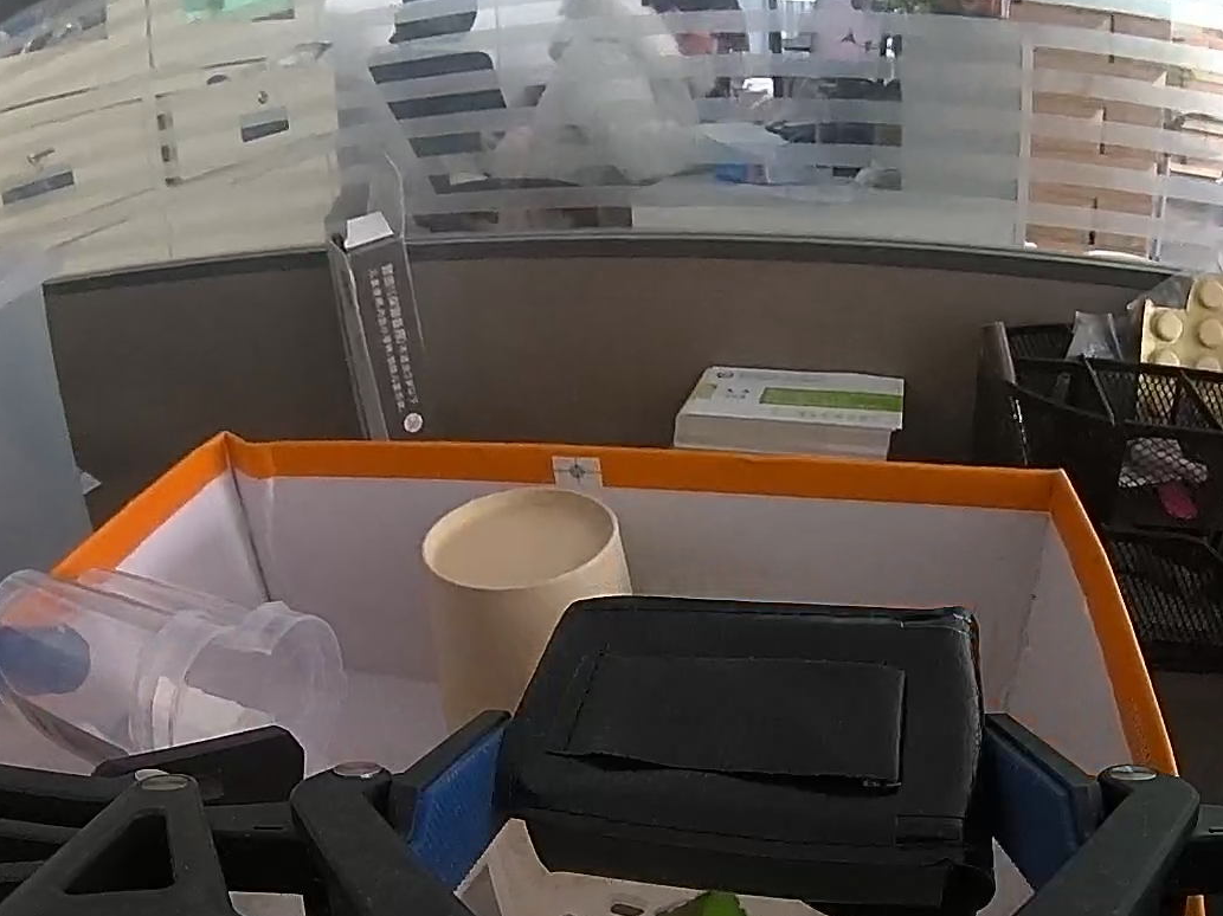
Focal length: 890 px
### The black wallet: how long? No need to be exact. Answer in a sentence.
It's 7 centimetres long.

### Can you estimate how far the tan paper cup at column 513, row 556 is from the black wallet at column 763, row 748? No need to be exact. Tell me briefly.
About 12 centimetres apart.

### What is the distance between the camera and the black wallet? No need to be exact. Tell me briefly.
12 centimetres or so.

